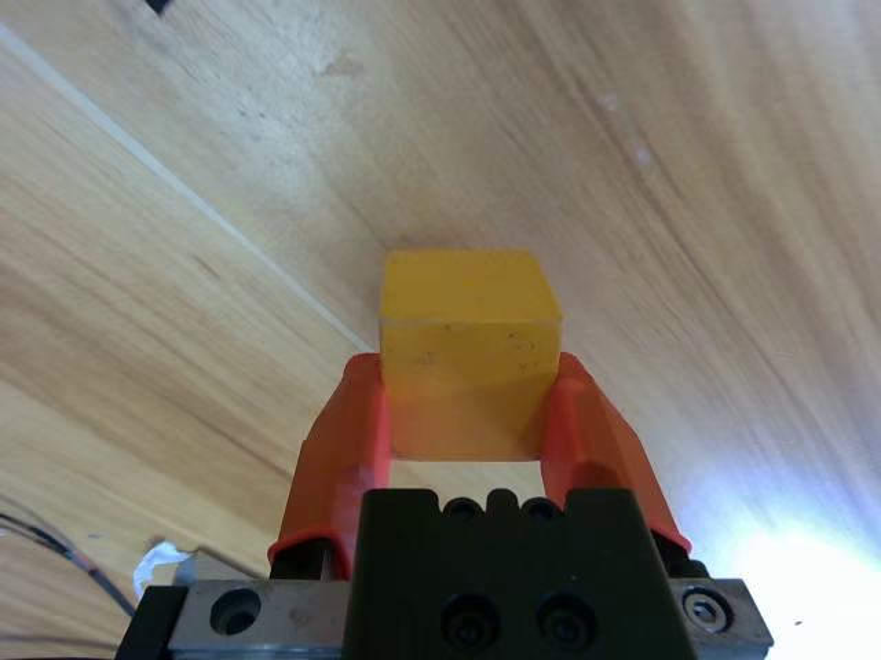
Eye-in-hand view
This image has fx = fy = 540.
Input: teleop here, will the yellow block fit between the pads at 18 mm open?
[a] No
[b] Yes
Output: [a]
